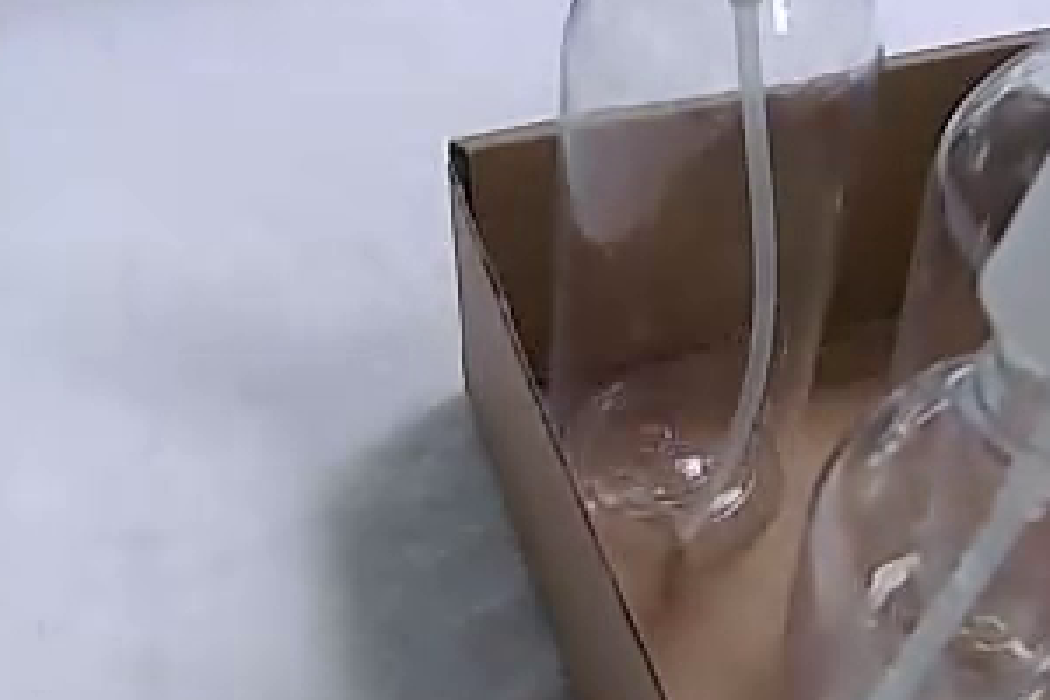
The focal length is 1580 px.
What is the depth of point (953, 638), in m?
0.16
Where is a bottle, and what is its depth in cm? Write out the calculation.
Pixel: (719, 57)
Edge pixels: (560, 72), (858, 136)
Span in pixels = sqrt((858 - 560)**2 + (136 - 72)**2) = 305 px
Real span ~ 4.4 cm
Distance = focal length * real span / span in pixels = 1580 * 4.4 / 305 = 22.8 cm
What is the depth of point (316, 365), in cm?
31.3
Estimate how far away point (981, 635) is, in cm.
16.1
